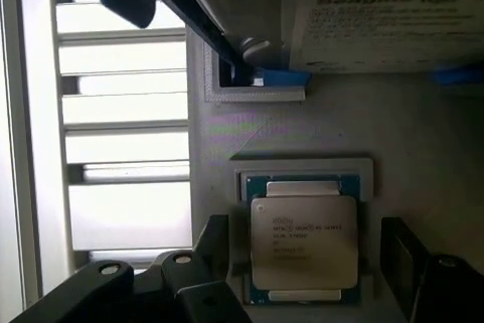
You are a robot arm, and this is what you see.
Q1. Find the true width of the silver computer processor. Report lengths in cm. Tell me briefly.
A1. Around 4.2 cm, I'd say.

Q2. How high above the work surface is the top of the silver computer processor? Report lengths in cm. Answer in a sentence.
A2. It reaches 1.6 cm.

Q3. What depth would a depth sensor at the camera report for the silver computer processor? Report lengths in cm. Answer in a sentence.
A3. It's roughly 15.4 cm from the lens.

